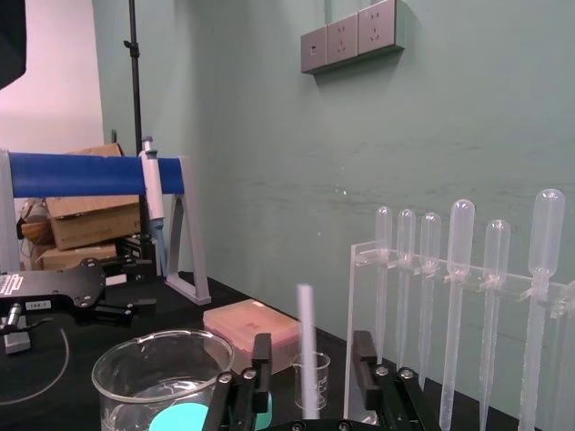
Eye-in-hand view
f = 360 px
**Who's closer to the camera, pixel column 342, row 53 or pixel column 62, row 32?**
pixel column 342, row 53

**How far into the scene is pixel column 100, row 327, counting from the camera?**
0.56 metres

**Roughly how far is pixel column 342, row 53 from pixel column 100, row 327 in the actual scene?**
0.70 metres

